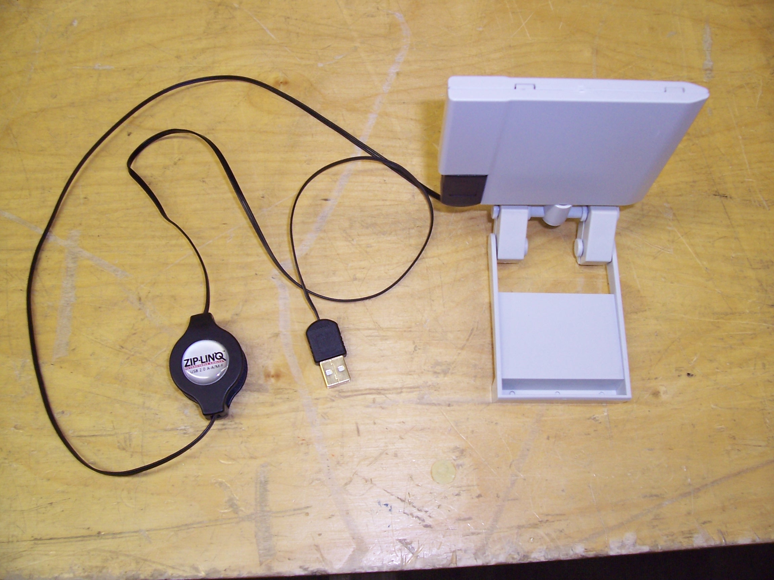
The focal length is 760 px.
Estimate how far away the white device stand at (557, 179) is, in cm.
33.5
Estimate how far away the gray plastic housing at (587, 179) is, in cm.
33.5
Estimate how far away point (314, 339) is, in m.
0.386
